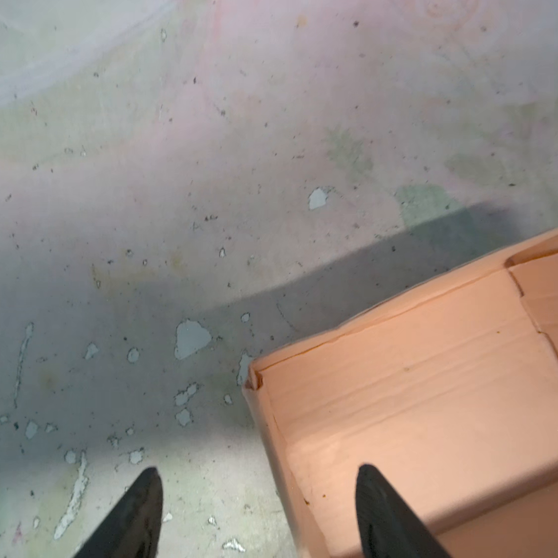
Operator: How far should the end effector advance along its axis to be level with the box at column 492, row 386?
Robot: 2.7 inches.
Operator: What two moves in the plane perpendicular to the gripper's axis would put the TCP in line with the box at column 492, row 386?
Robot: Right 4.8 inches / down 1.2 inches.
